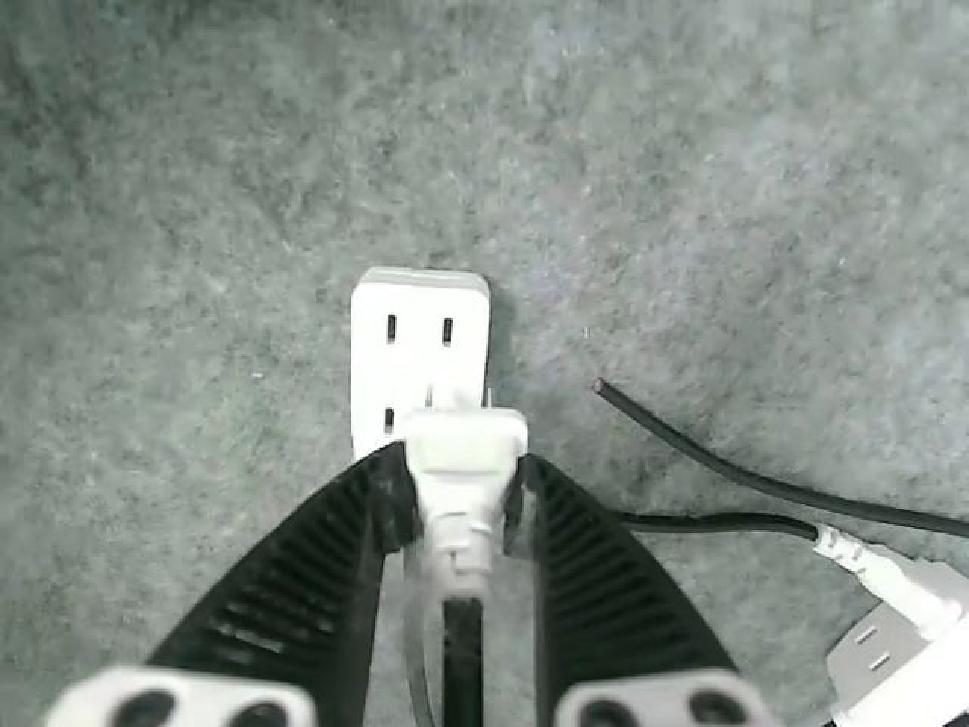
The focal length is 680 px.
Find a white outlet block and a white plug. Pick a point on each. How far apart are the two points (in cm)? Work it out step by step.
White outlet block: pixel (420, 324), depth ≈ 14.4 cm
White plug: pixel (465, 432), depth ≈ 12.7 cm
Gap in the image plane ≈ 2.3 cm
Depth gap = 14.4 − 12.7 = 1.7 cm
Straight-line distance = √(gap in the image plane² + depth gap²) = √(2.3² + 1.7²) = 2.9 cm
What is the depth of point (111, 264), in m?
0.159
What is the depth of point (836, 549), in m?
0.187
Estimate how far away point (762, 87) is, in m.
0.138
